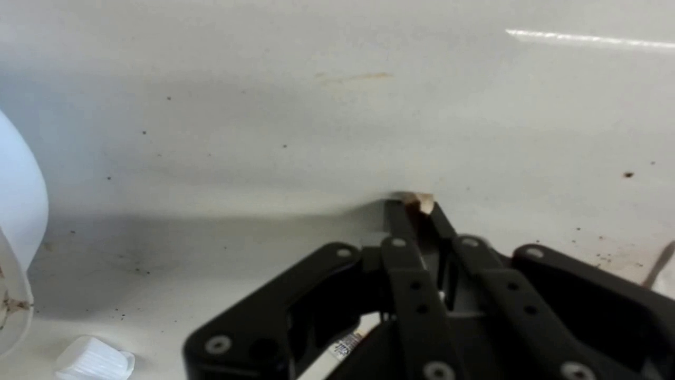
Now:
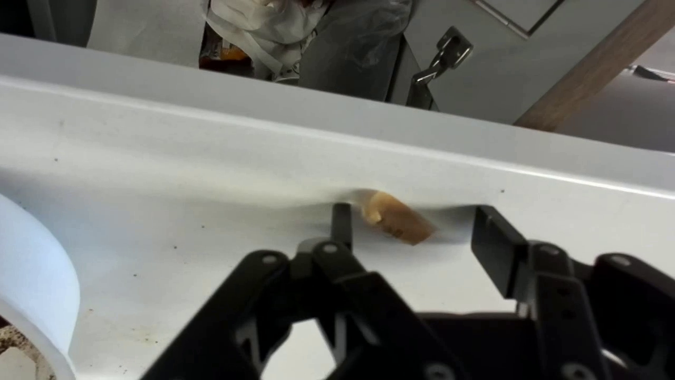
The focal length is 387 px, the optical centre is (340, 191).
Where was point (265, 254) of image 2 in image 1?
on the gripper
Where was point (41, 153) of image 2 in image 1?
out of view
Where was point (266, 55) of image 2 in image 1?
hidden
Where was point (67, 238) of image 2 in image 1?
[29, 131]
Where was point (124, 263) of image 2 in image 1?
[94, 162]
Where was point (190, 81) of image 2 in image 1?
out of view
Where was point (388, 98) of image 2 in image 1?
hidden
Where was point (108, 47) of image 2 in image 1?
hidden
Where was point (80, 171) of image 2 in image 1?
[24, 31]
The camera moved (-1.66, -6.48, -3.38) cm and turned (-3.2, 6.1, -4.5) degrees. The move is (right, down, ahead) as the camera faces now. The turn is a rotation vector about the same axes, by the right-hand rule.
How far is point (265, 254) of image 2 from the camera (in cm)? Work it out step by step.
In image 1: it moves with the camera, so can't triangulate
Depth ≈ 11.6 cm
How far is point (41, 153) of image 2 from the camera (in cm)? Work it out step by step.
In image 1: out of view, so can't triangulate
Depth ≈ 15.0 cm
